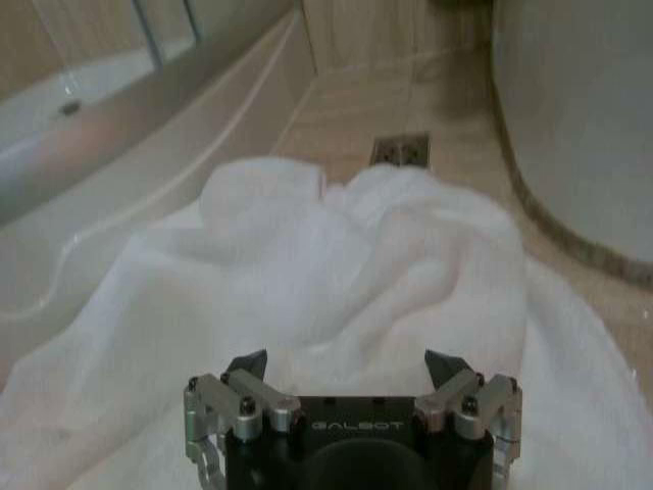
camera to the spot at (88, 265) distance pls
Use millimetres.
457 mm.
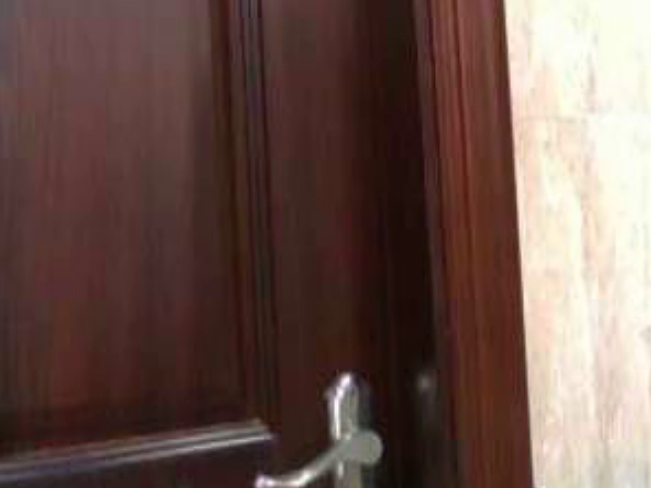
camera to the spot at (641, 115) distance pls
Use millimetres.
689 mm.
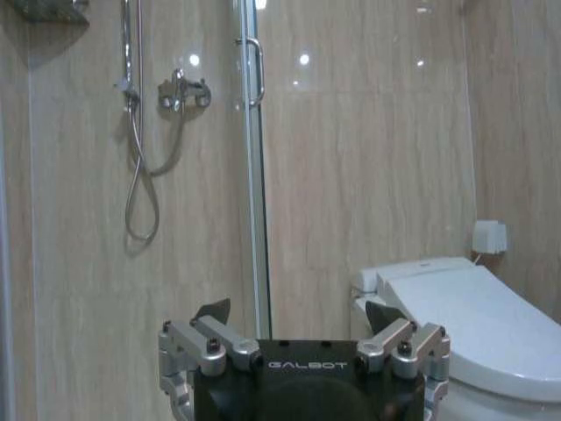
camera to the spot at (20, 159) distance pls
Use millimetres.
1010 mm.
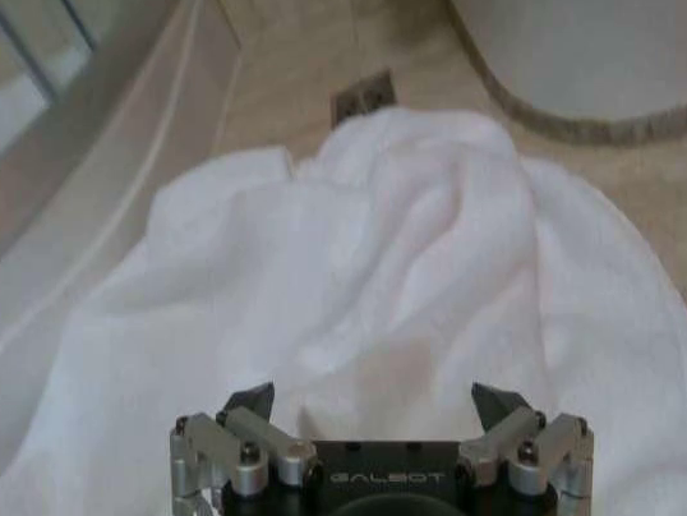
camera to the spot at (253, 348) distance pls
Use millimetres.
386 mm.
